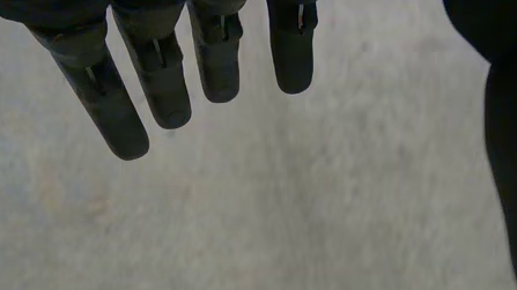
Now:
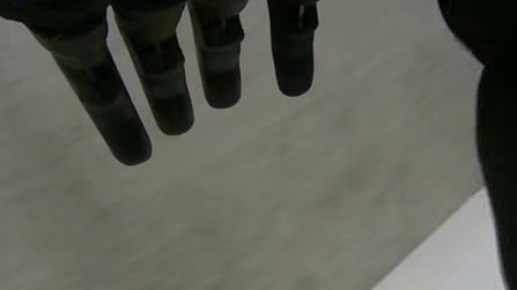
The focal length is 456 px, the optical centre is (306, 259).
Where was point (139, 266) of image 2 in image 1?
[332, 269]
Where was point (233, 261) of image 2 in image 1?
out of view
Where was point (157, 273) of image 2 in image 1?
[345, 280]
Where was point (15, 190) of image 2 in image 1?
[264, 174]
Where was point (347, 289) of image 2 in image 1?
out of view
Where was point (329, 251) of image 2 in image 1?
out of view
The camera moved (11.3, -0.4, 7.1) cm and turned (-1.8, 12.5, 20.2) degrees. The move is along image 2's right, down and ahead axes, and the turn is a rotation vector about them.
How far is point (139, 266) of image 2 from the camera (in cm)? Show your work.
Same point in image 1: (332, 269)
Lens distortion: small
With the camera's turn undone = (332, 269) rotated by (1.8, -12.5, -20.2) degrees = (233, 263)
Disparity in x = 233 - 139 = 94 px
Pixels from centre = 233 - 306 = -73 px
Depth = (focal length * move right - pixels from centre * move ahead) / disparity = (456 * 11.3 - (-73) * 7.1) / 94 = (5152.8 - (-518.3)) / 94 = 5671.1 / 94 = 60.3 cm
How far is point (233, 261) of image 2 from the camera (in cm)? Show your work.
Same point in image 1: out of view, so can't triangulate
Estimated depth: about 64.8 cm
